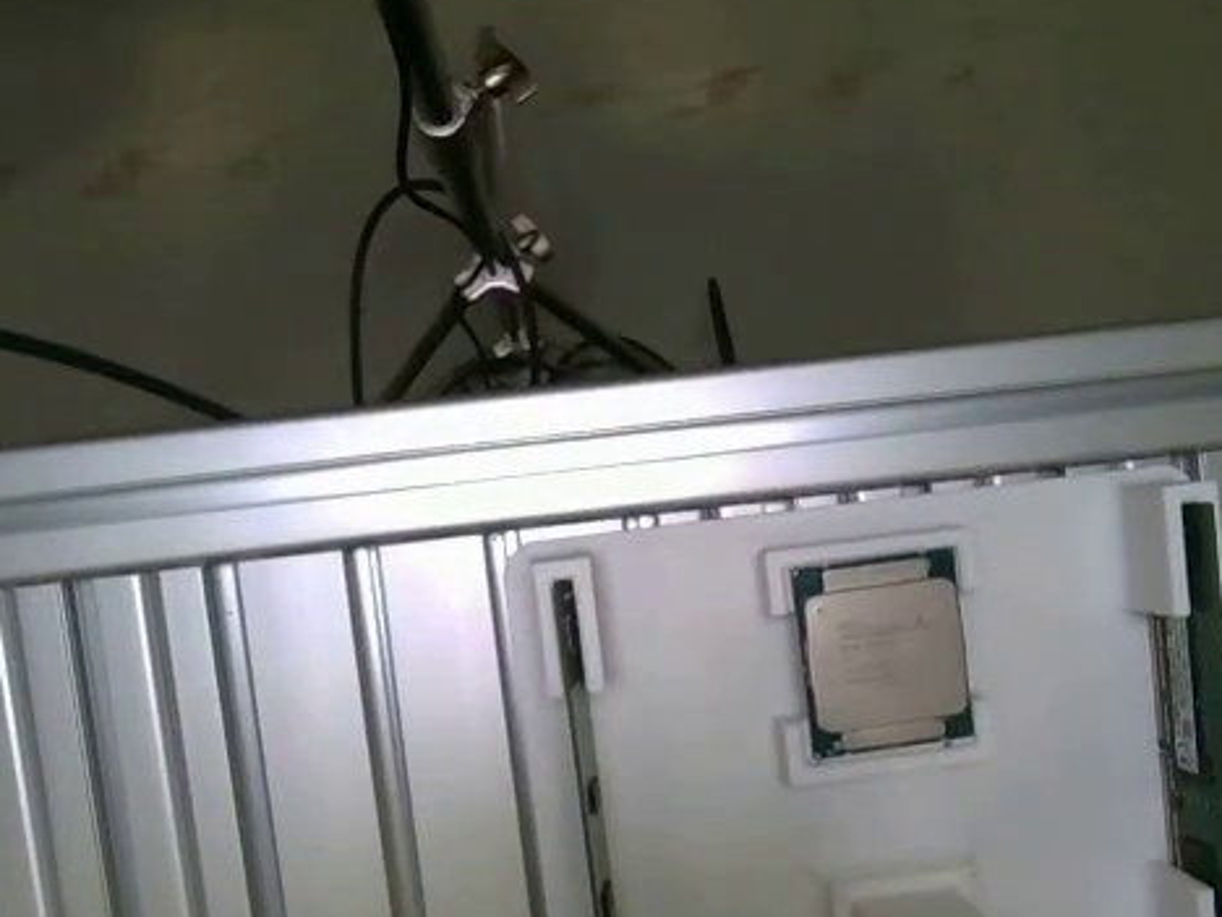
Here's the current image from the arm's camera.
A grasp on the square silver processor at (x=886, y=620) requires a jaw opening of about 0.042 meters.
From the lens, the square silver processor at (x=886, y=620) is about 0.273 meters away.
